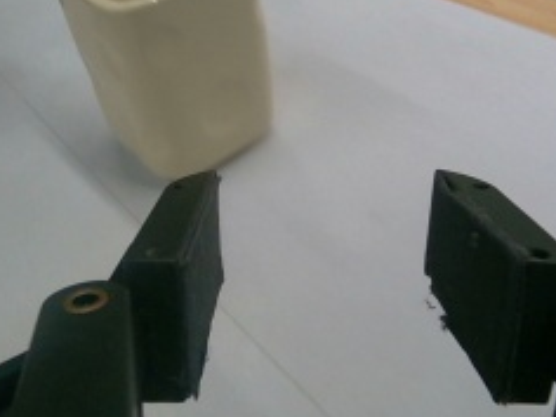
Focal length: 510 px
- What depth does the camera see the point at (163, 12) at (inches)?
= 8.2
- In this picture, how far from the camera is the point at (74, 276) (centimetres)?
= 24.7
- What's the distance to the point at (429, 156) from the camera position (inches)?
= 11.0
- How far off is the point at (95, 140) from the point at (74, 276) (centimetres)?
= 10.2
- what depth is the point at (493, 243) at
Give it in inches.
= 3.1
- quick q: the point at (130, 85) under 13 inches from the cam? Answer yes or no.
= Yes.
